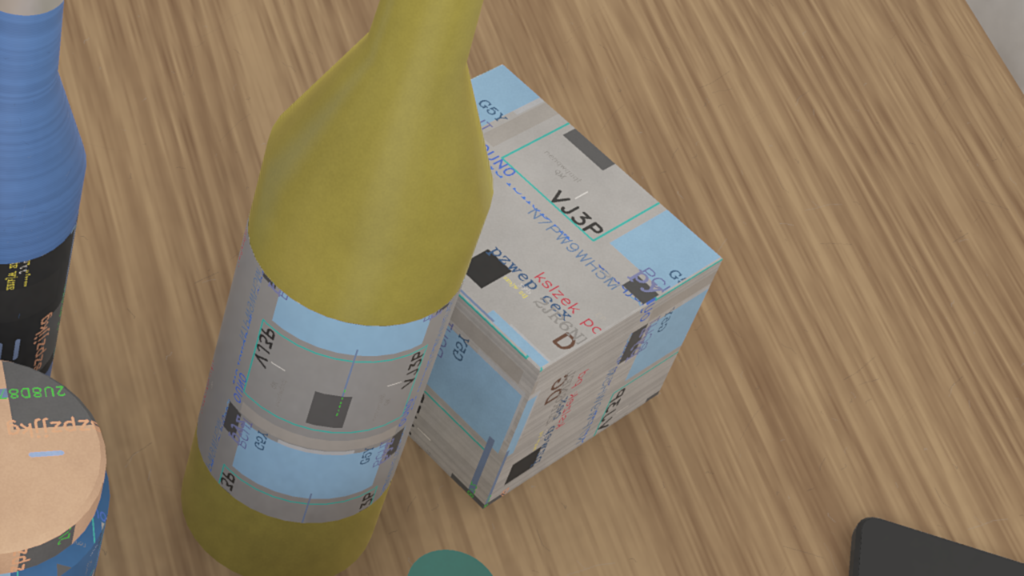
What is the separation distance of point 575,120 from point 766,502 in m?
0.227

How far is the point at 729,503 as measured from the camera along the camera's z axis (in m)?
0.917

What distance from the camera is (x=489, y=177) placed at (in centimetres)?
72.5

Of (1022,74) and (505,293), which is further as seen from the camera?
(1022,74)

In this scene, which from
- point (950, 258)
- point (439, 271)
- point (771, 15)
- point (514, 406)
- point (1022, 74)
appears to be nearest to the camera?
point (439, 271)

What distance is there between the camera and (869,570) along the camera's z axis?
0.901 m

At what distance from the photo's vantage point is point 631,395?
0.921m

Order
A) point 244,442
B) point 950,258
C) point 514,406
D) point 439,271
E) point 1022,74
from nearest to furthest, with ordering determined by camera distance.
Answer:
point 439,271, point 244,442, point 514,406, point 950,258, point 1022,74

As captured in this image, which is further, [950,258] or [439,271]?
[950,258]

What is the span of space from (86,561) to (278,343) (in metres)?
0.096

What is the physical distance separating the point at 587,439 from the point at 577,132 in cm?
12.7

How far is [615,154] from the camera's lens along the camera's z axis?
104.6 cm

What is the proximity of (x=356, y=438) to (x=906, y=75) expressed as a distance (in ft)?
1.583

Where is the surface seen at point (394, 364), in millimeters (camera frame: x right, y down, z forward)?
(-40, 26, 747)

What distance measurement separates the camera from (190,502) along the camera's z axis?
0.832m

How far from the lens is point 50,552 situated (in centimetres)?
68.6

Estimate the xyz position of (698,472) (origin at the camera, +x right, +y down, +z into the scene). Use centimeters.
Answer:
(7.8, 7.7, 92.4)

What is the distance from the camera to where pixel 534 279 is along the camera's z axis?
850mm

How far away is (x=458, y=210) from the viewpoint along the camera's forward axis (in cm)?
70.7

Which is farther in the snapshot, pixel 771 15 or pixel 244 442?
pixel 771 15

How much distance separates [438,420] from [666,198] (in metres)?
0.209

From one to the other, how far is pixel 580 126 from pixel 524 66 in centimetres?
4.4

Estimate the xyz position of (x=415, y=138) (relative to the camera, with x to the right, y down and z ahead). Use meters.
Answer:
(-0.030, -0.047, 0.687)
